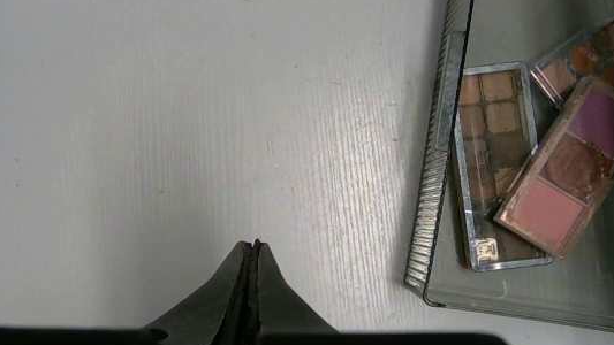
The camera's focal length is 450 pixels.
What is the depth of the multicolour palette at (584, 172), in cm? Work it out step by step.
Real size ≈ 4.8 cm
Opposite edges: (540, 145), (609, 188)
Size in the image = sqrt((609 - 540)^2 + (188 - 145)^2) = 81 px
Distance from the camera = focal length * real size / size in the image = 450 * 4.8 / 81 = 26.7 cm
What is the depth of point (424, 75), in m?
0.303
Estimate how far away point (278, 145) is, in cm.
30.2
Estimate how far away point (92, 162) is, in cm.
30.4
